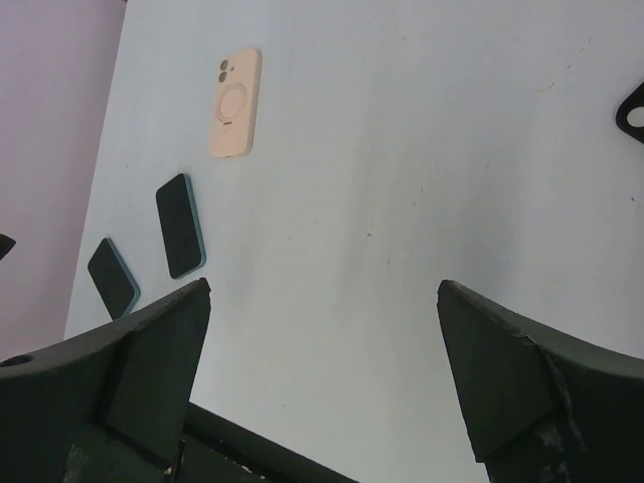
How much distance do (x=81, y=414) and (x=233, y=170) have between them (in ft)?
1.591

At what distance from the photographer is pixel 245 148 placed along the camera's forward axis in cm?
51.6

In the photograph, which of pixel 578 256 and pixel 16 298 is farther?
pixel 16 298

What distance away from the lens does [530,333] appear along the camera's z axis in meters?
0.093

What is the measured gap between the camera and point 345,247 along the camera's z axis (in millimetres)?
426

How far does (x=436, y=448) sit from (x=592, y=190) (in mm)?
257

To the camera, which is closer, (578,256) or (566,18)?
(578,256)

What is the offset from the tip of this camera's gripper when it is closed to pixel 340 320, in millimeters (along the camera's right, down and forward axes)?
(16, 64, 269)

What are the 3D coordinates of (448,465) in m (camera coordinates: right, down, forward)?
(0.107, 0.195, 0.343)

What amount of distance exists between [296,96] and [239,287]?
0.823 ft

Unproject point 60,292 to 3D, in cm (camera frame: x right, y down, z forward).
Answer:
(-50.3, 9.2, 73.7)

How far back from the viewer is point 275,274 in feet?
1.550

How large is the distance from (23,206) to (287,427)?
1.965 ft

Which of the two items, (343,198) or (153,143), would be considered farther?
(153,143)

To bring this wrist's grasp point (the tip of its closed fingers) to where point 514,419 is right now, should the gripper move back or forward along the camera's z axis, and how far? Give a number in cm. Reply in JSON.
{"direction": "back", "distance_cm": 6.0}

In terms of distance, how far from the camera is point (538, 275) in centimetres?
32.5

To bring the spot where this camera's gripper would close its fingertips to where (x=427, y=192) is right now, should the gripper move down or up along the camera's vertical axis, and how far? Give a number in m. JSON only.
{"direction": "up", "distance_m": 0.067}

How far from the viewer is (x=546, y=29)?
0.347 meters

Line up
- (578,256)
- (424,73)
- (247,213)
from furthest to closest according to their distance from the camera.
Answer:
(247,213) > (424,73) > (578,256)

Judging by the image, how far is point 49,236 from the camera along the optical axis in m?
0.711

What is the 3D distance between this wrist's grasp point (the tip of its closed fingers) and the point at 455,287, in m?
0.048

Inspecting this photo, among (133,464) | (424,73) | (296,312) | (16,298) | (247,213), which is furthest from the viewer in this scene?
(16,298)

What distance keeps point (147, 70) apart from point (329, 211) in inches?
18.75

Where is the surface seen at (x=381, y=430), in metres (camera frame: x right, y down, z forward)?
(0.054, 0.180, 0.379)

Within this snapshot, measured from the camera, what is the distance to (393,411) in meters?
0.376

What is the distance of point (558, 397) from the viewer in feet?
0.238

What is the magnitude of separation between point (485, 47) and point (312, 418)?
1.357 ft
